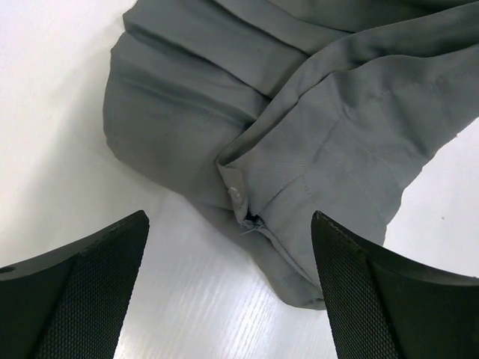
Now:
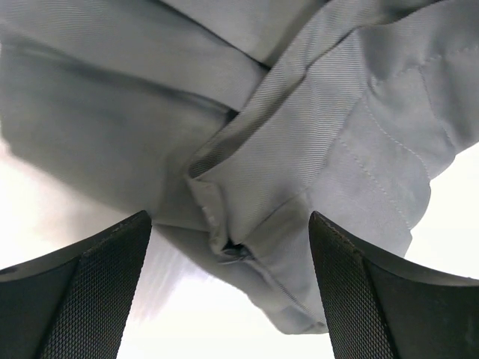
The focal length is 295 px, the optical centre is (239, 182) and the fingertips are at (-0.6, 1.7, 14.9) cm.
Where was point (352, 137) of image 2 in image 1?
[333, 145]
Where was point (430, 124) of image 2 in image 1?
[393, 140]
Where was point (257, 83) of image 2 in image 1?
[264, 107]
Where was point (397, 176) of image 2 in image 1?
[369, 175]
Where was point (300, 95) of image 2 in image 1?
[295, 114]
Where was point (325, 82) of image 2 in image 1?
[312, 107]
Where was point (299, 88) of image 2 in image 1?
[294, 110]
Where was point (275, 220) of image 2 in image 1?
[281, 198]
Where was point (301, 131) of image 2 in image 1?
[296, 138]
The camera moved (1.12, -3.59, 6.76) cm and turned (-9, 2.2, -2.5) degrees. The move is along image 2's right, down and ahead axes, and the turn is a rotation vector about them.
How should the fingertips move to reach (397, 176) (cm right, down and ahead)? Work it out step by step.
In image 1: (369, 175)
Lens distortion: small
Without the rotation = (369, 175) rotated by (9, -2.2, 2.5) degrees = (359, 134)
Shift in y = 134 − 176 = -42 px
Pixels from centre = 134 − 182 = -48 px
Depth = (focal length × move down − pixels from centre × move ahead) / shift = (295 × (-3.59) − (-48) × 6.76) / (-42) = (-1059.05 − (-324.48)) / (-42) = -734.57 / (-42) = 17.5 cm
Right of the camera = (x − centre x) × depth / focal length = (397 − 239) × 17.5 / 295 = 9.4 cm
Down from the camera = (y − centre y) × depth / focal length = (176 − 182) × 17.5 / 295 = -0.4 cm
Offset = (right, down, depth) − fingertips = (9.4, -0.4, 17.5) − (-0.6, 1.7, 14.9) = (10.0, -2.1, 2.6) cm
Between the fingers? no
